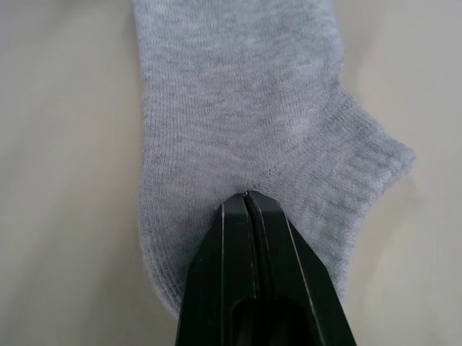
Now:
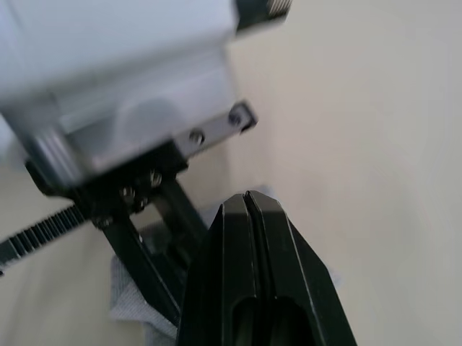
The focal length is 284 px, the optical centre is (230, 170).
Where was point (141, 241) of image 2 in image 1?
moved
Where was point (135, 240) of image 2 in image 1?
moved
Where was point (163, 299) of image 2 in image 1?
moved
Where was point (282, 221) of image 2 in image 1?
on the gripper
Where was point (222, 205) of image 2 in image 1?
on the gripper
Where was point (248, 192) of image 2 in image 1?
on the gripper
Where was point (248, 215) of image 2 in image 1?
on the gripper
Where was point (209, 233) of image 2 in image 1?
on the gripper
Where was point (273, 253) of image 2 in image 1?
on the gripper
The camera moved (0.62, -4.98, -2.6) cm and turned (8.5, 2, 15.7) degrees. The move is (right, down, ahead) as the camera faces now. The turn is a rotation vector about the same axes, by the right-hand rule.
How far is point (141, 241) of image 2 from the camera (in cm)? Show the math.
Match in image 1: it moved, so can't triangulate
Depth by eye ≈ 10.2 cm
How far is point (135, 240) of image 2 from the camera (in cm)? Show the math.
Match in image 1: it moved, so can't triangulate
Depth by eye ≈ 10.0 cm
